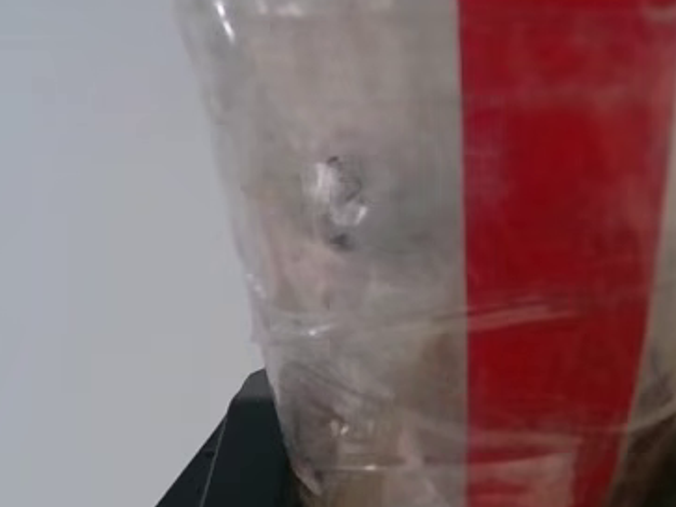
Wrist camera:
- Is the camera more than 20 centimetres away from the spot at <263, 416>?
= nope
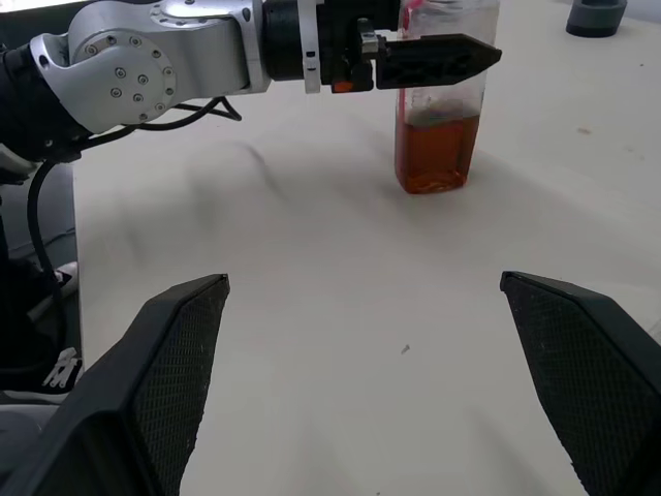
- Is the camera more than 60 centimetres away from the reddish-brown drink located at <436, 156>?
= nope
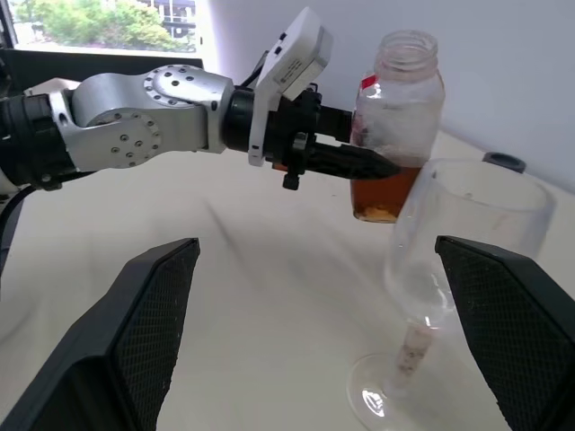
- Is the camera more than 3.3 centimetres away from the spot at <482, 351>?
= yep
